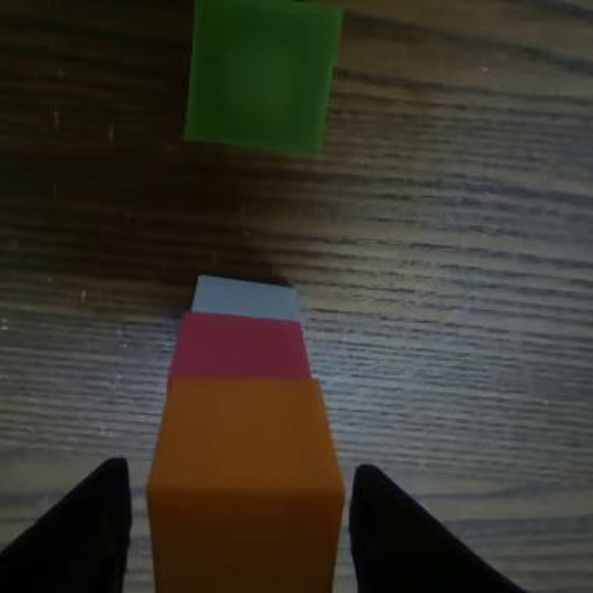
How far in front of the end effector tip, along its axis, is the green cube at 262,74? Roughly 3.5 cm.
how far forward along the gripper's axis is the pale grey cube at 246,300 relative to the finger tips Roughly 4.7 cm.
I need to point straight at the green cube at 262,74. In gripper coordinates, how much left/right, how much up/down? 0.3 cm to the right; 6.8 cm up.
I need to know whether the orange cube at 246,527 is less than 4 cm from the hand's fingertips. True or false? True.
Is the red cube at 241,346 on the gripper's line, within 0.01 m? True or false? False.
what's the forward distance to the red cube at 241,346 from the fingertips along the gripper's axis Roughly 1.8 cm.
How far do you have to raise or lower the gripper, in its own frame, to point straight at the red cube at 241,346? 2.0 cm up.
